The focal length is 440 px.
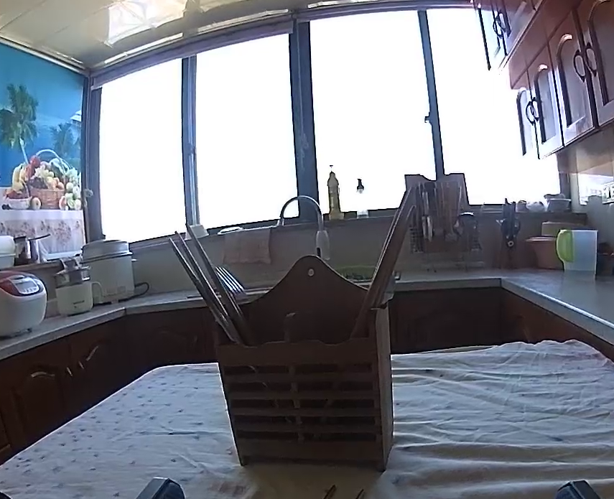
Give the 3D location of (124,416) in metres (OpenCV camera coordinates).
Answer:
(-0.254, 0.210, 0.535)

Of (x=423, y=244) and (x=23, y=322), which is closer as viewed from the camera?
(x=23, y=322)

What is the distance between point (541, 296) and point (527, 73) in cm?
120.3

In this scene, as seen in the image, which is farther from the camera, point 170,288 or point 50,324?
point 170,288

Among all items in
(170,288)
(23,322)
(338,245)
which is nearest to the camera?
(23,322)

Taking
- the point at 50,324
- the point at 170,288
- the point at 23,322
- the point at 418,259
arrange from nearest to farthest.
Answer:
the point at 23,322
the point at 50,324
the point at 418,259
the point at 170,288

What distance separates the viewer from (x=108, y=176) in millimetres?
2509

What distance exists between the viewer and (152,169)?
2446mm

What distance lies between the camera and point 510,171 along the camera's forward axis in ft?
6.621

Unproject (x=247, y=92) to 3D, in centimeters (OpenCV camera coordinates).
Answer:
(-34.2, -87.8, 234.4)

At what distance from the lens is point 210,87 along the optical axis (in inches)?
94.19

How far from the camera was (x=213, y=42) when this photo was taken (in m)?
2.334

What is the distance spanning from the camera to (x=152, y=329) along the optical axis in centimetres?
163.7

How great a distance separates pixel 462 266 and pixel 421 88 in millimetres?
991

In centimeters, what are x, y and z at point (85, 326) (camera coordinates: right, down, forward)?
(-78.9, 22.6, 141.1)

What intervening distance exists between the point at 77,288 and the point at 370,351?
165.9 centimetres

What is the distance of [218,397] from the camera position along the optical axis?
1.893 ft

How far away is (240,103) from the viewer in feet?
7.711

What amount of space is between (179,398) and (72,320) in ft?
3.678

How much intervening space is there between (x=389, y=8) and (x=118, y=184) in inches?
71.01

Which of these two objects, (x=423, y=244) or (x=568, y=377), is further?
(x=423, y=244)

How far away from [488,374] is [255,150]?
6.534 ft

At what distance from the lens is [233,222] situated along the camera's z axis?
2.353 metres
